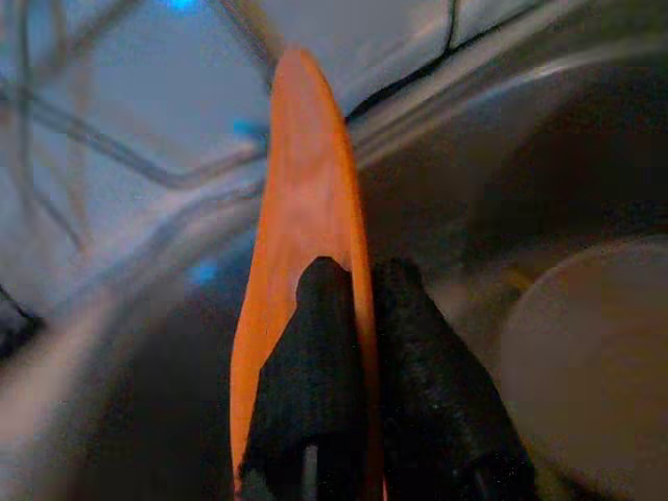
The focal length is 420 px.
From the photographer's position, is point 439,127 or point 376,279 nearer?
point 376,279

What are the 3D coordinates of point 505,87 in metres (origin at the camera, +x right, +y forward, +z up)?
(0.132, 0.315, 0.122)

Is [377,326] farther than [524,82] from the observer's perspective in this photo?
No

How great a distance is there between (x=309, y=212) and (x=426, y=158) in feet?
0.76

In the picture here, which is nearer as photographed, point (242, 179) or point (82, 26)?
point (82, 26)

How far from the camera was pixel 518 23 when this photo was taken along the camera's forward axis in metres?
0.37

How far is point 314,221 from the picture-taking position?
138mm

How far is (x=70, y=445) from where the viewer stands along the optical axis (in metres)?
0.29

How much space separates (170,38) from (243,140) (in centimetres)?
10.7

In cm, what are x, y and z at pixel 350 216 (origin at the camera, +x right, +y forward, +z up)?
(0.3, 8.1, 0.6)

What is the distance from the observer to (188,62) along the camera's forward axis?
1.209ft

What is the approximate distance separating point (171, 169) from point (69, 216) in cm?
12.7

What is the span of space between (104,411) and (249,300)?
0.19 m

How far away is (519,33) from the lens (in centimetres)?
35.1

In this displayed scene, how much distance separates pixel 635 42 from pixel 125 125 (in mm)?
411

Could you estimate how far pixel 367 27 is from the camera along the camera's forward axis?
38.2 cm

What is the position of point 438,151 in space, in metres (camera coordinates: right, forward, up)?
(0.088, 0.347, 0.079)

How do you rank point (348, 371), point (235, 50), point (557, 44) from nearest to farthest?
1. point (348, 371)
2. point (557, 44)
3. point (235, 50)

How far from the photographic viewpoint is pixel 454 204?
0.37 meters

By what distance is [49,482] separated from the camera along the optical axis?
26.6 centimetres

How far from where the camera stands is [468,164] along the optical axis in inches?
13.74

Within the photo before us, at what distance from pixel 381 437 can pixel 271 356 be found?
21 millimetres

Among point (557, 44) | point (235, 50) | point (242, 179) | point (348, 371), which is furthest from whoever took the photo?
point (242, 179)
